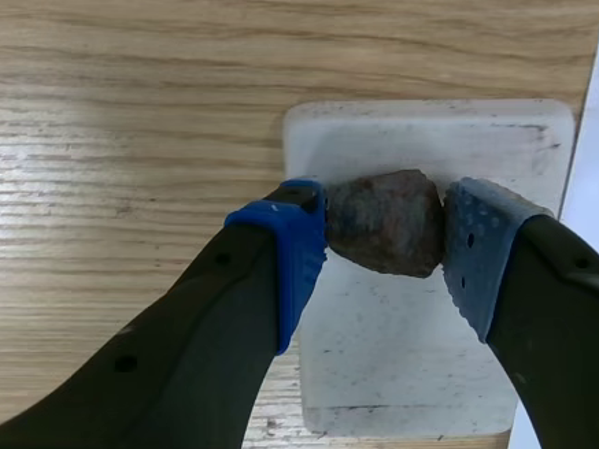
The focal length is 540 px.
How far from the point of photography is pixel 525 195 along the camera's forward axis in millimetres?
118

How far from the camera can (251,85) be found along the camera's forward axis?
0.397ft

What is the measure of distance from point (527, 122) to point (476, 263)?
0.111 ft

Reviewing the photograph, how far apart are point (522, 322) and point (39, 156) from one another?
0.385 feet

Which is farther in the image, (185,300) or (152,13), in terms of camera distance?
(152,13)

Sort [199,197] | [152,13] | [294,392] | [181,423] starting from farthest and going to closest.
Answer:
1. [294,392]
2. [199,197]
3. [152,13]
4. [181,423]

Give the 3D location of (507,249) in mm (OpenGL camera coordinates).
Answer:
(43, -5, -108)

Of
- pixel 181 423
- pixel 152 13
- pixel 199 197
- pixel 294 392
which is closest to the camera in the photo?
pixel 181 423

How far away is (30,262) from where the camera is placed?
0.15 m

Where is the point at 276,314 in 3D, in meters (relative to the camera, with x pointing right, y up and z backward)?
(-0.005, -0.020, -0.120)

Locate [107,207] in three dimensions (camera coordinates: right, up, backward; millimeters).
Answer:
(-48, 4, -140)

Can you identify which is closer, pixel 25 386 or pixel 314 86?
pixel 314 86

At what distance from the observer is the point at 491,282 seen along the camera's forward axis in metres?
0.12

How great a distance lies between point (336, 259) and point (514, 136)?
1.96 inches

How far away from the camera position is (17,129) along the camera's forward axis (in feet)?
0.43

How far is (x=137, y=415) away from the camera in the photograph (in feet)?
0.23

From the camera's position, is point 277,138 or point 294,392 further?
point 294,392

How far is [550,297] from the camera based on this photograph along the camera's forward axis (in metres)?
0.10

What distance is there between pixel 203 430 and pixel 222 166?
2.54 inches

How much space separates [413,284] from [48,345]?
110 mm

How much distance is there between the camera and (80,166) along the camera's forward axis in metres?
0.14

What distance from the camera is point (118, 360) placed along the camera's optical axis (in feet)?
0.26

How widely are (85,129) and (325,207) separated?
0.195 ft
